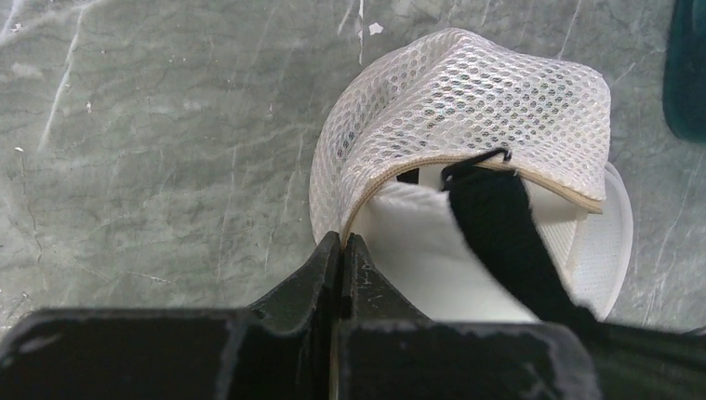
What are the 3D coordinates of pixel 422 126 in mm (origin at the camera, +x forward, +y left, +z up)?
(150, -26, 27)

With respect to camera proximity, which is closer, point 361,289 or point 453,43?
point 361,289

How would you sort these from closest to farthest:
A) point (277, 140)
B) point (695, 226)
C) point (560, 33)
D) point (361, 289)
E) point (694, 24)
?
point (361, 289)
point (277, 140)
point (560, 33)
point (694, 24)
point (695, 226)

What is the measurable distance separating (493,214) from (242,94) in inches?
5.38

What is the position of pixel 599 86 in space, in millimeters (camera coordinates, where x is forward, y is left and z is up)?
(166, -105, 48)

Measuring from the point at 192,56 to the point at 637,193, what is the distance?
370mm

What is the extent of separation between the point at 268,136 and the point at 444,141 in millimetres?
93

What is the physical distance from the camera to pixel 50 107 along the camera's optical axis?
0.527 ft

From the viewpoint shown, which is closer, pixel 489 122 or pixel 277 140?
pixel 489 122

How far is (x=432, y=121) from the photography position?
0.495 feet

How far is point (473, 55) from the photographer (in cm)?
16.3

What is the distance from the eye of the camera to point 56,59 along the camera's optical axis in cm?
15.9

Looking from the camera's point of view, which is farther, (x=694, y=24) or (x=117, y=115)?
(x=694, y=24)

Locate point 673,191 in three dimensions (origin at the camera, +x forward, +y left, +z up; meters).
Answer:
(0.374, -0.308, 0.008)

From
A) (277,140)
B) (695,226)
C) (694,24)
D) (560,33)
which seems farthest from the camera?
(695,226)

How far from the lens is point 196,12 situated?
17.8 cm

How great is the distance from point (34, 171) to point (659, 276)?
48.7cm

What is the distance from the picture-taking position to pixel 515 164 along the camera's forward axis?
0.145m

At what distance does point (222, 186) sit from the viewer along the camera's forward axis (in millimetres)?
193

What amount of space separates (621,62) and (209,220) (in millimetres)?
334

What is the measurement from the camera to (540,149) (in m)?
0.154

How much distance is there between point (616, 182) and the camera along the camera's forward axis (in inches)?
12.19
